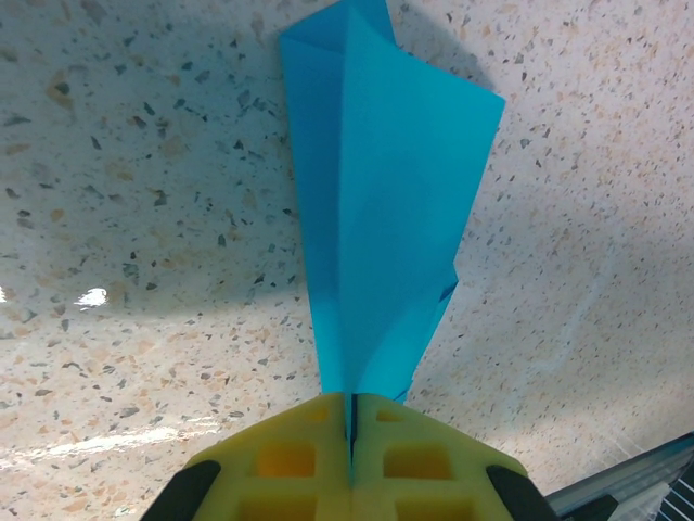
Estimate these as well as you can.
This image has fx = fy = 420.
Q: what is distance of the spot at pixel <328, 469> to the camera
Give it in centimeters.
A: approximately 6.1 cm
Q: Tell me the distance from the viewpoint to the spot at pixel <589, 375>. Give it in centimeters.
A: approximately 25.0 cm
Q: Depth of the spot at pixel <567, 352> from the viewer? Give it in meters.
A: approximately 0.221 m
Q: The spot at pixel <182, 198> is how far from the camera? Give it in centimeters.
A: approximately 9.2 cm
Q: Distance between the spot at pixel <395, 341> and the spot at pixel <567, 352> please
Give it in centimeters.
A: approximately 12.8 cm
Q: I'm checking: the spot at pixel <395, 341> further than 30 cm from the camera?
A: no
